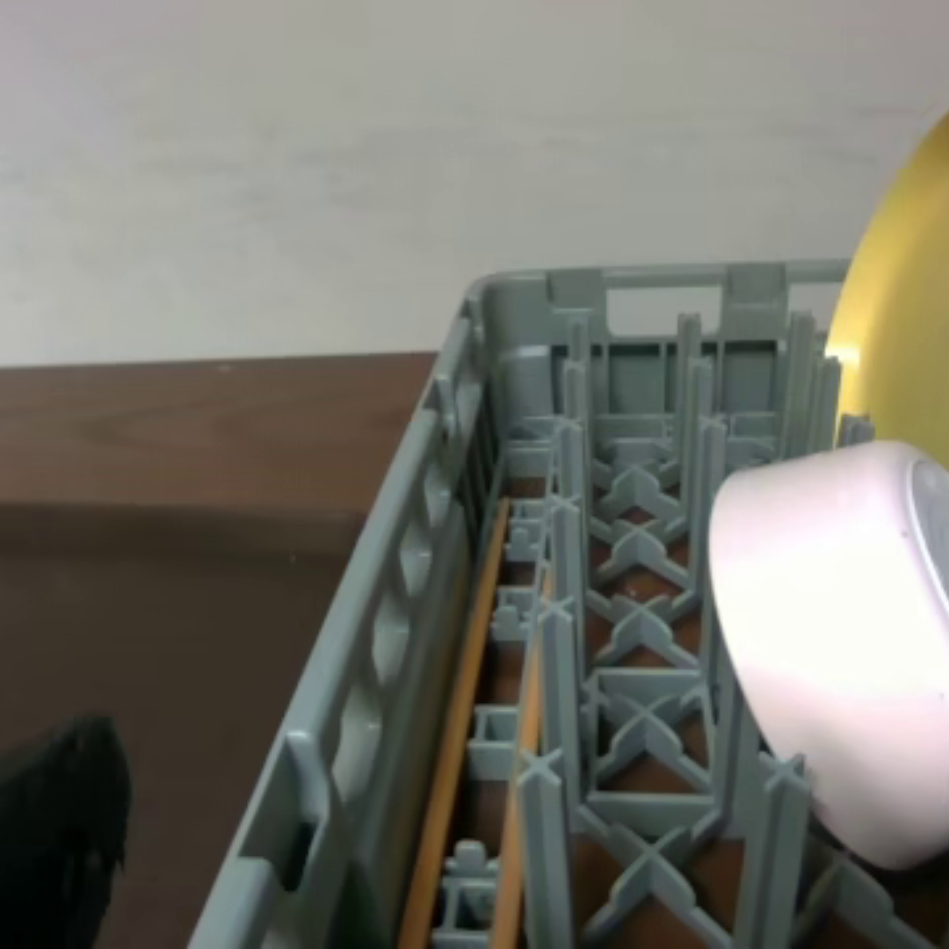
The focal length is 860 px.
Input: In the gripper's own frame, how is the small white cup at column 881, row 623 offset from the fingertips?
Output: right by 8.1 centimeters, down by 4.3 centimeters, forward by 9.4 centimeters
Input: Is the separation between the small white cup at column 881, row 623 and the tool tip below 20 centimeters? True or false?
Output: true
